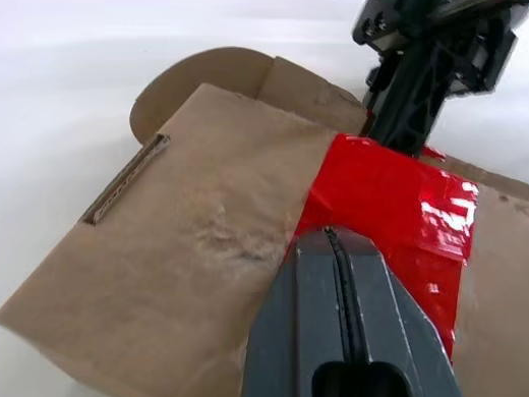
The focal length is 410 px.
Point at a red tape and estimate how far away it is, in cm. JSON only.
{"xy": [402, 200], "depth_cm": 11.0}
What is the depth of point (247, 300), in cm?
9.2
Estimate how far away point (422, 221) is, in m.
0.106
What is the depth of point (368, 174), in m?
0.115
